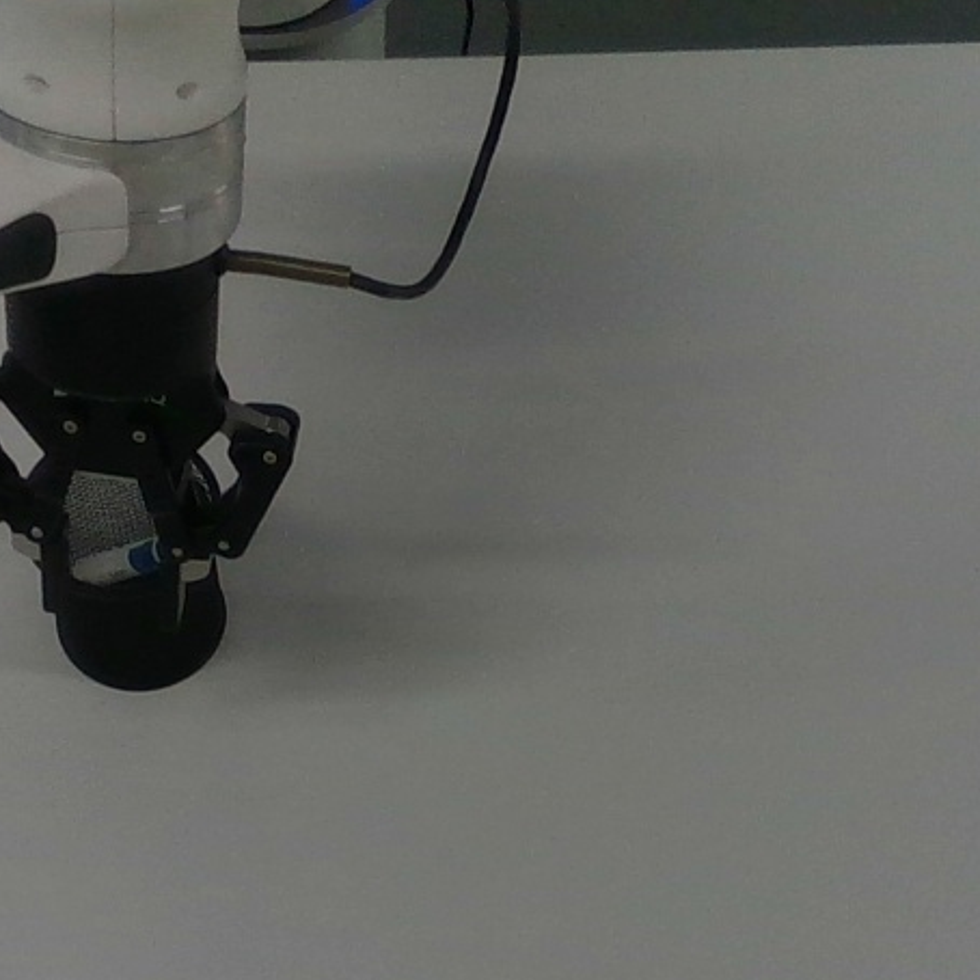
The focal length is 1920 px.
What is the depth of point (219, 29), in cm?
58.8
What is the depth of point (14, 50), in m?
0.58
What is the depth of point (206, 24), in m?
0.58
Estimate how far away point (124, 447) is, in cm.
71.2
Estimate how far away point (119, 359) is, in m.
0.66
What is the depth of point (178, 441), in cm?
70.8
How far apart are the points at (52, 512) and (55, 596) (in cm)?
4.5
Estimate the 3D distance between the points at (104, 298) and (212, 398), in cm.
6.9
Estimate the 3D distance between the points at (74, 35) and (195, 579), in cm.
23.8
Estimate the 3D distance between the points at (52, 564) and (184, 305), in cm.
14.4
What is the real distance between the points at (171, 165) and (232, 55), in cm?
3.9
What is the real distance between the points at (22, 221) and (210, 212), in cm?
6.6
